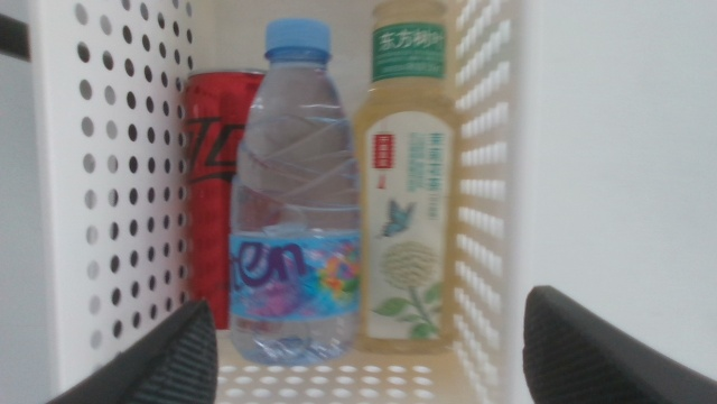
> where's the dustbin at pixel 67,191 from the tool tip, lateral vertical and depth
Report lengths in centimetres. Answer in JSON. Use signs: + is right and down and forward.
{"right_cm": -11.9, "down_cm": -0.3, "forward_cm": 9.1}
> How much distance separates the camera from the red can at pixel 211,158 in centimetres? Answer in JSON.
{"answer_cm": 27.5}
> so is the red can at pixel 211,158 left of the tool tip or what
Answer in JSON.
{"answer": true}
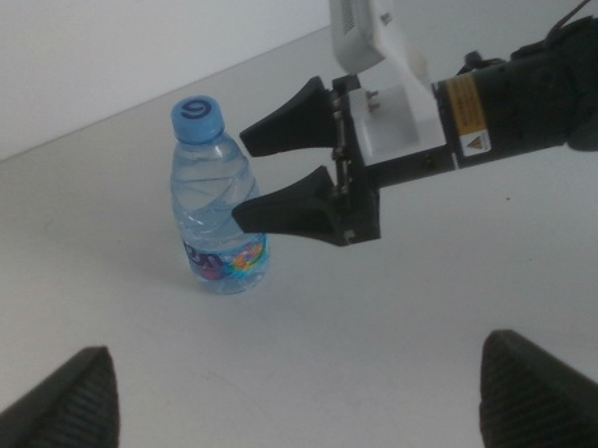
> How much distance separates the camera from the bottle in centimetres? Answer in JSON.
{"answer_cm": 41.8}
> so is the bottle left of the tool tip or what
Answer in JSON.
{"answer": true}
